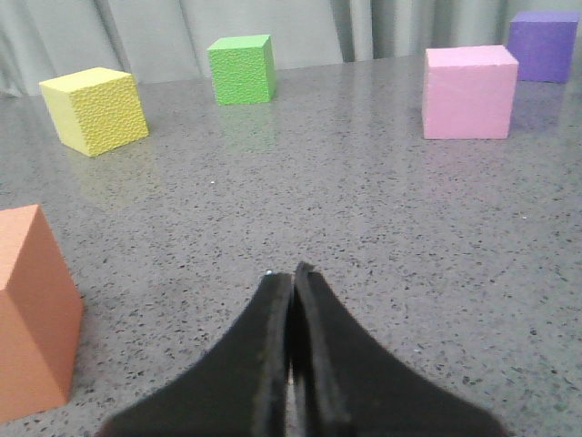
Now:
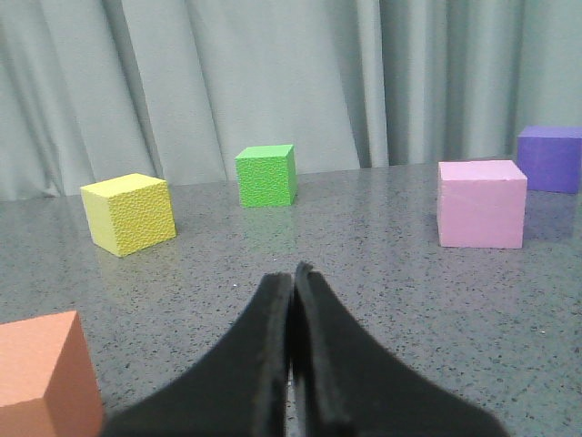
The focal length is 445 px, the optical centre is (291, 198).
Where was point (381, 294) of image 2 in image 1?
[362, 187]
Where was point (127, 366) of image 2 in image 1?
[105, 261]
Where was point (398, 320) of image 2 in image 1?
[379, 211]
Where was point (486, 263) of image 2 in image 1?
[470, 154]
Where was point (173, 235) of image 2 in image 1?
[145, 133]
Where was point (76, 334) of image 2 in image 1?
[41, 227]
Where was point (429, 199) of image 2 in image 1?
[415, 93]
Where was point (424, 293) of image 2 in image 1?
[406, 184]
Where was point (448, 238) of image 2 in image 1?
[433, 130]
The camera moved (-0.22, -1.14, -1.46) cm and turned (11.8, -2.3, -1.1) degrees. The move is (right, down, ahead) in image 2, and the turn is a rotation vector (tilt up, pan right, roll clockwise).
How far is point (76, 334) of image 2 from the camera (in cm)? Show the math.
Match in image 1: (41, 227)
Lens distortion: small
With the camera's turn undone = (41, 227) rotated by (-11.8, 2.3, 1.1) degrees = (55, 315)
Parallax in x = 55 − 76 = -21 px
Pixels from centre = 55 − 291 = -236 px
Depth = (focal length × move right − pixels from centre × move ahead) ÷ parallax = (445 × (-0.22) − (-236) × (-1.46)) ÷ (-21) = (-97.9 − 344.56) ÷ (-21) = -442.46 ÷ (-21) = 21.1 cm
